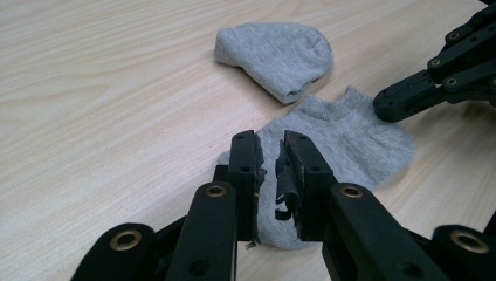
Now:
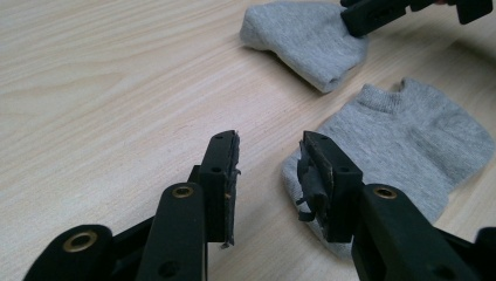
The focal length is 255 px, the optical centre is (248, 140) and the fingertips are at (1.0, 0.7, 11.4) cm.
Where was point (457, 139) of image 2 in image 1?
[381, 145]
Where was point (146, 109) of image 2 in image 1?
[128, 117]
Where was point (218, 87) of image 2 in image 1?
[193, 98]
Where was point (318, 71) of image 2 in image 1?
[278, 84]
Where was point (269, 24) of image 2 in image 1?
[238, 44]
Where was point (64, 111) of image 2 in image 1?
[54, 119]
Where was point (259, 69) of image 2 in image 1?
[231, 82]
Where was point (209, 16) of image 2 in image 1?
[189, 35]
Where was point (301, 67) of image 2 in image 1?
[264, 81]
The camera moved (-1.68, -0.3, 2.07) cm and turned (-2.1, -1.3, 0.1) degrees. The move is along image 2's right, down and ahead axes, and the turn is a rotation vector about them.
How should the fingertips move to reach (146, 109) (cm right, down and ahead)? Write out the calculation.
Match in image 1: (128, 117)
Lens distortion: small
With the camera's turn undone = (128, 117) rotated by (2.1, 1.3, -0.1) degrees = (134, 108)
Disparity in x = 134 - 146 = -12 px
Pixels from centre = 134 - 248 = -114 px
Depth = (focal length * move right - pixels from centre * move ahead) / disparity = (255 * (-1.68) - (-114) * 2.07) / (-12) = (-428.4 - (-235.98)) / (-12) = -192.42 / (-12) = 16.0 cm
Right of the camera = (x - centre x) * depth / focal length = (146 - 248) * 16.0 / 255 = -6.4 cm
Down from the camera = (y - centre y) * depth / focal length = (109 - 140) * 16.0 / 255 = -1.9 cm
Offset = (right, down, depth) - fingertips = (-6.4, -1.9, 16.0) - (1.0, 0.7, 11.4) = (-7.4, -2.6, 4.6) cm
Would the fingertips close on that exact spot? no
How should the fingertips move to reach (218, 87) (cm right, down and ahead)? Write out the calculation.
Match in image 1: (193, 98)
Lens distortion: small
With the camera's turn undone = (193, 98) rotated by (2.1, 1.3, -0.1) degrees = (199, 89)
Disparity in x = 199 - 218 = -19 px
Pixels from centre = 199 - 248 = -49 px
Depth = (focal length * move right - pixels from centre * move ahead) / disparity = (255 * (-1.68) - (-49) * 2.07) / (-19) = (-428.4 - (-101.43)) / (-19) = -326.97 / (-19) = 17.2 cm
Right of the camera = (x - centre x) * depth / focal length = (218 - 248) * 17.2 / 255 = -2.0 cm
Down from the camera = (y - centre y) * depth / focal length = (87 - 140) * 17.2 / 255 = -3.6 cm
Offset = (right, down, depth) - fingertips = (-2.0, -3.6, 17.2) - (1.0, 0.7, 11.4) = (-3.0, -4.3, 5.8) cm
Would the fingertips close on that exact spot? no
